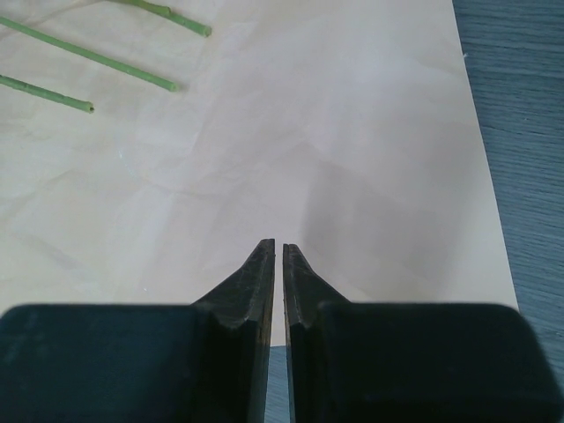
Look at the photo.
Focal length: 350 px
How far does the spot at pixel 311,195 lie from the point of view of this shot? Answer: 21.6 centimetres
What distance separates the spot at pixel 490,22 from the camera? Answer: 18.9 centimetres
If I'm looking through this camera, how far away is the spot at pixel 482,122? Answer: 19.2 centimetres
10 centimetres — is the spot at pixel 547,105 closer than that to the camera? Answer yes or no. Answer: no
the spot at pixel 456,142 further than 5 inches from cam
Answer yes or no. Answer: yes
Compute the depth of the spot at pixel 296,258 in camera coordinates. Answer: 12.1 centimetres
